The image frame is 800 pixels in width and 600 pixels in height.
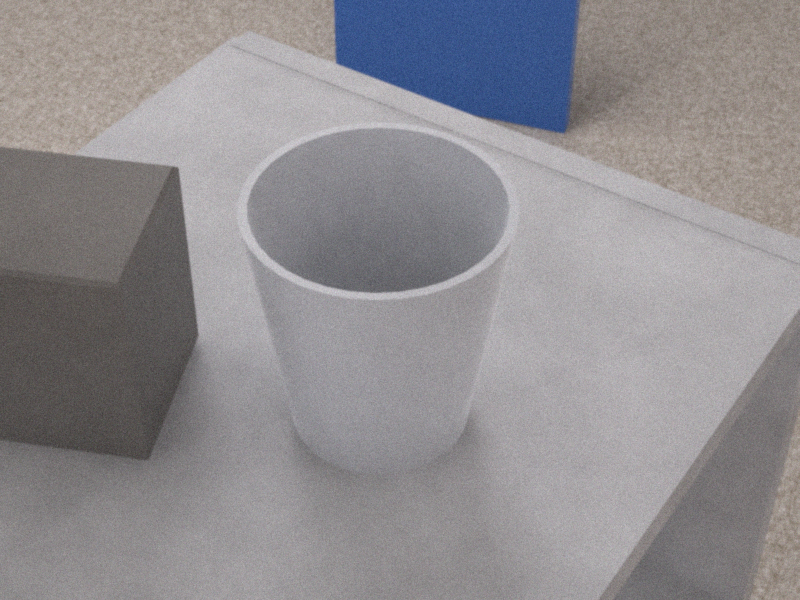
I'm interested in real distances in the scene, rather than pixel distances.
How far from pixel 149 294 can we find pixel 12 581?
0.097 meters

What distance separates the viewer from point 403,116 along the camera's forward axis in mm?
650

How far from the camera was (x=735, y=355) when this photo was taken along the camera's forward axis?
543mm

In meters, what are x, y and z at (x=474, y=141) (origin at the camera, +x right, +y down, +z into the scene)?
(0.031, -0.066, 0.637)

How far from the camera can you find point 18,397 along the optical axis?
494mm

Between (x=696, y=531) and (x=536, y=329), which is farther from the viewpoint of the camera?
(x=696, y=531)

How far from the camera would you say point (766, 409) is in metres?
0.632

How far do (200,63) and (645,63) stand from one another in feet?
7.771

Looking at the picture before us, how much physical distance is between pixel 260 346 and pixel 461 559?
117mm

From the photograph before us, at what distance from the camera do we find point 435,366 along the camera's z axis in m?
0.463

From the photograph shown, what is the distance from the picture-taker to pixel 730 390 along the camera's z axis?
53.0 centimetres

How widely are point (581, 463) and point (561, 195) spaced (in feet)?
0.466

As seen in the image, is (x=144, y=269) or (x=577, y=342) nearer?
(x=144, y=269)

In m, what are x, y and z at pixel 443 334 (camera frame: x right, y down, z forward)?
(0.013, 0.010, 0.452)

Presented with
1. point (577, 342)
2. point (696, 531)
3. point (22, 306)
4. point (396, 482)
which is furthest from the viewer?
point (696, 531)

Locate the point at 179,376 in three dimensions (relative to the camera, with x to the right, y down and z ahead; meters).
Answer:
(-0.076, 0.026, 0.529)

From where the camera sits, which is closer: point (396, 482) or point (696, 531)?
point (396, 482)

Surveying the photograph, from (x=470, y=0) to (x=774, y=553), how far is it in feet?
3.653

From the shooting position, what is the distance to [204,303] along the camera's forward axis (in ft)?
1.845

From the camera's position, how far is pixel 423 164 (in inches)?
19.59

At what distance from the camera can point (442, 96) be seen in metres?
2.816

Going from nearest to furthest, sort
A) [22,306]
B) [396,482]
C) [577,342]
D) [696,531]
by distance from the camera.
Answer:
[22,306] < [396,482] < [577,342] < [696,531]

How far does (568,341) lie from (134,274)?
6.51 inches
